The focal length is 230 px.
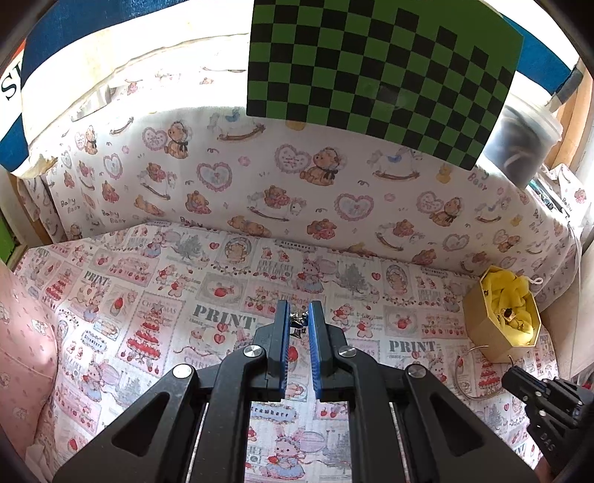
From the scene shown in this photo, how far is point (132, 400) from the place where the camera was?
11.5cm

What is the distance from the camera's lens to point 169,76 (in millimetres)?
195

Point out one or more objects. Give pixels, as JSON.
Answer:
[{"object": "small silver charm", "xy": [298, 322]}]

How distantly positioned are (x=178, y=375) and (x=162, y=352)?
12.5 centimetres

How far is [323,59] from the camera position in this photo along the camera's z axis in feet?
0.31

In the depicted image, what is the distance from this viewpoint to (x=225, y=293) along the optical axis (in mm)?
194

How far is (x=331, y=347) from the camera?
0.252 ft

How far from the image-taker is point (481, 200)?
168 millimetres

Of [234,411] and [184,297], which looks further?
[184,297]

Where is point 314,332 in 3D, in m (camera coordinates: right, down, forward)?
(0.007, 0.034, 0.087)

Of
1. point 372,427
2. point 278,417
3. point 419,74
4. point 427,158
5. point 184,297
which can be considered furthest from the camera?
point 184,297

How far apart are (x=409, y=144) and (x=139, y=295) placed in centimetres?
26.2

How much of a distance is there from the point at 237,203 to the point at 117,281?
15.7 centimetres

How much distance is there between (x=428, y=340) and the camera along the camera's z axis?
0.605ft

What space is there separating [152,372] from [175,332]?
0.137 feet

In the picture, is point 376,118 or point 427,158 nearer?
point 376,118

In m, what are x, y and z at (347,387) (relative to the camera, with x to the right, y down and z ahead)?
(0.016, 0.044, 0.061)

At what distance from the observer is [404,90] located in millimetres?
100
